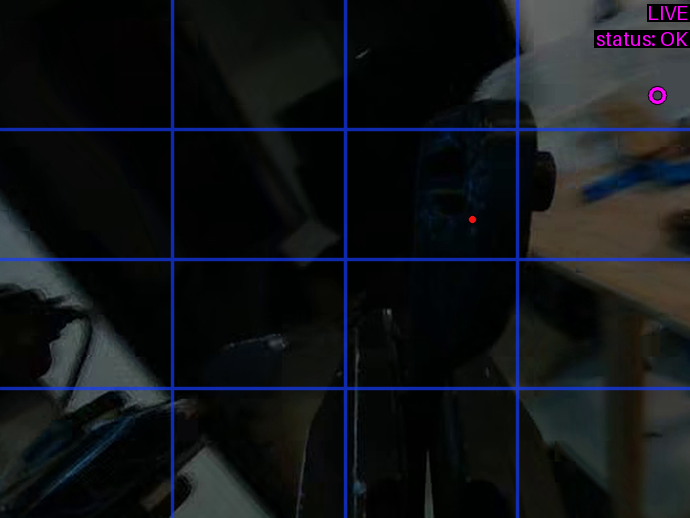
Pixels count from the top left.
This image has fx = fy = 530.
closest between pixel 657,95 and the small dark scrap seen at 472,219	The small dark scrap seen at 472,219
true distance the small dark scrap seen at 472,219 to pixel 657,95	50.0 centimeters
